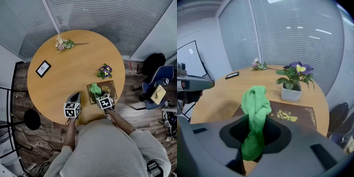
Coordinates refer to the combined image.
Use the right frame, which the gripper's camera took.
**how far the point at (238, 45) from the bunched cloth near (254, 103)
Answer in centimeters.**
118.5

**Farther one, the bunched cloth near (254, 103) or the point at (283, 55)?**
point at (283, 55)

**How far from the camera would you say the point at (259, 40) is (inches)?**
23.2

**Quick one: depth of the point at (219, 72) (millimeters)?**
1070

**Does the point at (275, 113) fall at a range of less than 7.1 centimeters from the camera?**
nope

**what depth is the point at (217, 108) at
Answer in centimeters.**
18.0

